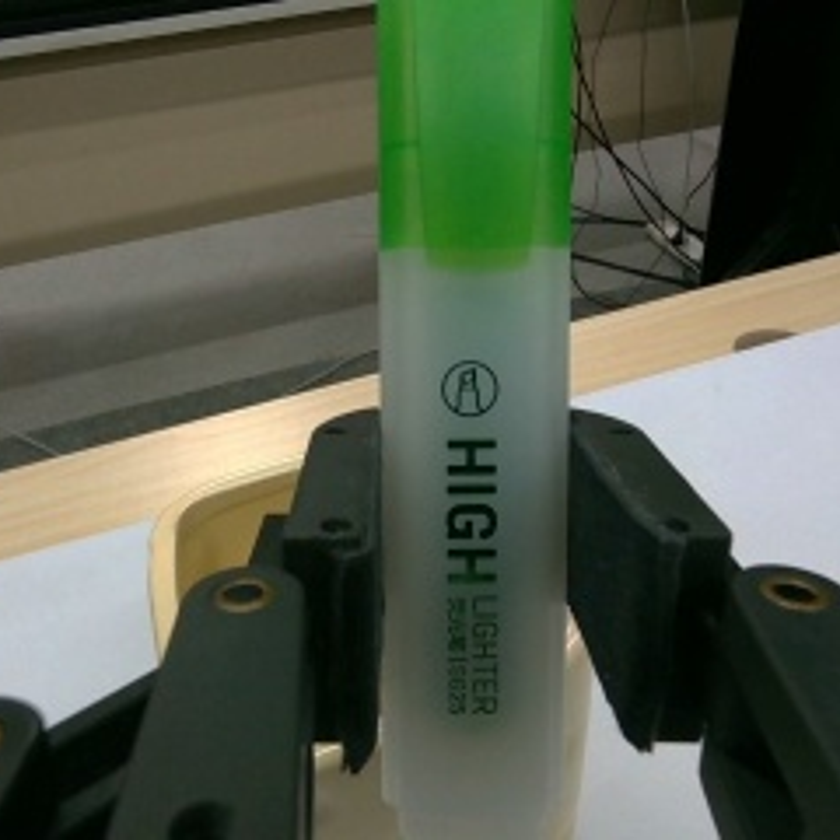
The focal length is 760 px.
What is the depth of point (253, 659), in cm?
6.2
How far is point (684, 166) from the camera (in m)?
2.05
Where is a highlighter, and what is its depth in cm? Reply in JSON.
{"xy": [474, 54], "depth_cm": 8.3}
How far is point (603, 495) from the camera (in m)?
0.09
